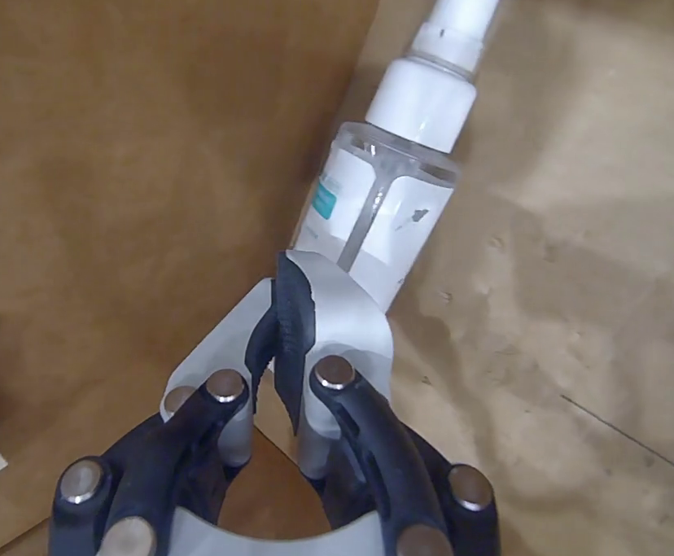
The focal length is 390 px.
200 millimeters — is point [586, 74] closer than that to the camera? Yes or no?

Yes.

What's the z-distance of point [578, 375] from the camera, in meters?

0.132 meters.

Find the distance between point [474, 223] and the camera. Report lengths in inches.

5.4 inches.

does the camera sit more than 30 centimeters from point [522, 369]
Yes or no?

No.

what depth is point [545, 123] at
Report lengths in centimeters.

12.0 centimeters.

